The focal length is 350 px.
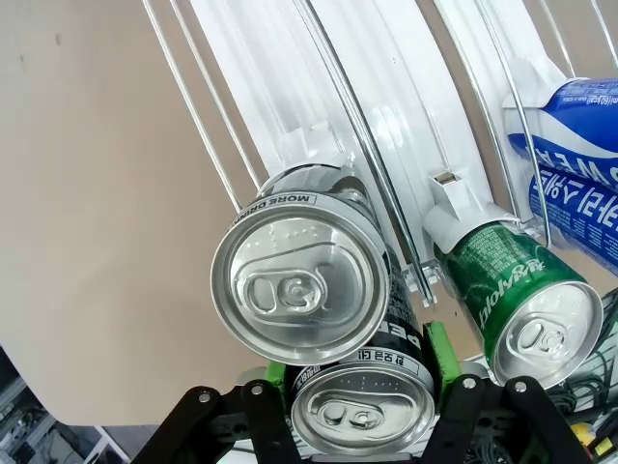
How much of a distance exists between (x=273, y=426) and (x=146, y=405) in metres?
0.342

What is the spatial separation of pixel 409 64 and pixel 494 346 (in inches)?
6.83

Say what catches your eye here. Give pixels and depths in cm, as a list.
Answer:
- Pepsi can (362, 411): 10.5 cm

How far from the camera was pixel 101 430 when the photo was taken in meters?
1.741

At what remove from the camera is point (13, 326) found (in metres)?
0.343

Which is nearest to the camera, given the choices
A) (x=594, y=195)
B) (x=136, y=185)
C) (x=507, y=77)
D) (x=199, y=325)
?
(x=594, y=195)

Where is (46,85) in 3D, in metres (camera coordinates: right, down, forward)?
(-0.238, -0.137, 0.235)

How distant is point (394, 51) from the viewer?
19.7 centimetres

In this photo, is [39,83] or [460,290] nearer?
[460,290]

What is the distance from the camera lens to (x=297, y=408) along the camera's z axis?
10.8cm

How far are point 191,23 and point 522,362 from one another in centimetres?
27.6

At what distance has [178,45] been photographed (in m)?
0.217

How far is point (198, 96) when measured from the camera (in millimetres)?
228

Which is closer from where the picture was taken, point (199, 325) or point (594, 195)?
point (594, 195)

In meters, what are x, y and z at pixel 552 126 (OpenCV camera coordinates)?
(0.122, -0.055, 0.139)

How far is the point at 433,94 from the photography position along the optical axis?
7.98 inches

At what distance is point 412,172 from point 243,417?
181mm

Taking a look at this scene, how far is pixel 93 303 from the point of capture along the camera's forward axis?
301 mm
